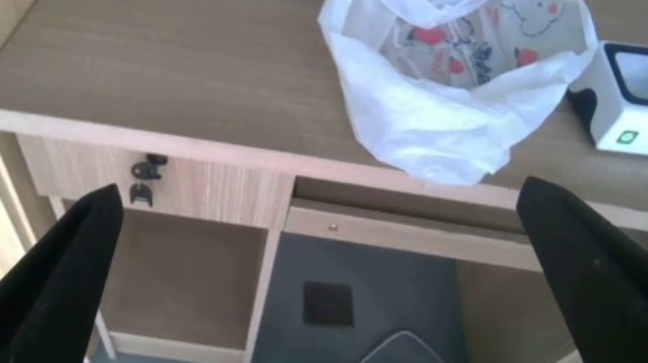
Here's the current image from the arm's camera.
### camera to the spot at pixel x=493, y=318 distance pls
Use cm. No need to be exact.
That's 108 cm.

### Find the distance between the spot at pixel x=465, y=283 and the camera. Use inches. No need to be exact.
The camera is 49 in from the spot at pixel x=465, y=283.

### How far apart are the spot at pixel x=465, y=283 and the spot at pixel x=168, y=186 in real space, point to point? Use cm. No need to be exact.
Around 89 cm, point to point.

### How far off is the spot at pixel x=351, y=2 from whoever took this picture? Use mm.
Around 562 mm.

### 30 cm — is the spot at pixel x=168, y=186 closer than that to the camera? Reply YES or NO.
NO

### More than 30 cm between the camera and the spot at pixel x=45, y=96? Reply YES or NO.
YES

